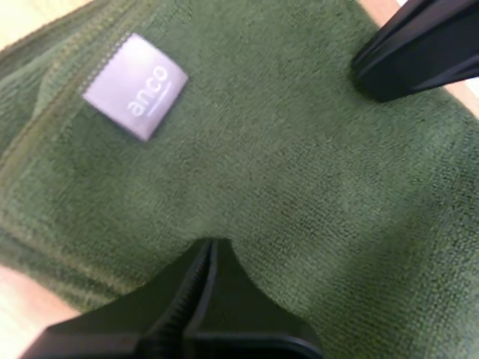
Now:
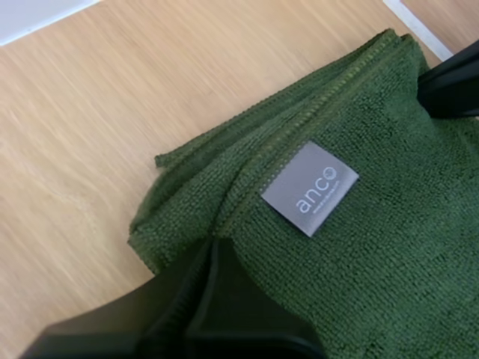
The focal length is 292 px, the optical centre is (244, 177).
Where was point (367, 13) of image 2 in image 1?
out of view
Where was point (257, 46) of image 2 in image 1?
out of view
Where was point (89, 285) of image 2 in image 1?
out of view
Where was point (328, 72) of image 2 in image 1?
out of view
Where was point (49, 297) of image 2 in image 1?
out of view
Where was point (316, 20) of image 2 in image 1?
out of view
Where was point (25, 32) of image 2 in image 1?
out of view
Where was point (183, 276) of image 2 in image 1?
on the gripper
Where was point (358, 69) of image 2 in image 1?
out of view
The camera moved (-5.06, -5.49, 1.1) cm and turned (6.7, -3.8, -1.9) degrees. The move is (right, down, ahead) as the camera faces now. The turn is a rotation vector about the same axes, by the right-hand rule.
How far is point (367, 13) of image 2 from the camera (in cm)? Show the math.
Match in image 1: out of view, so can't triangulate
Depth: about 17.9 cm
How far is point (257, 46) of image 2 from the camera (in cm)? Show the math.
Match in image 1: out of view, so can't triangulate
Depth: about 15.7 cm
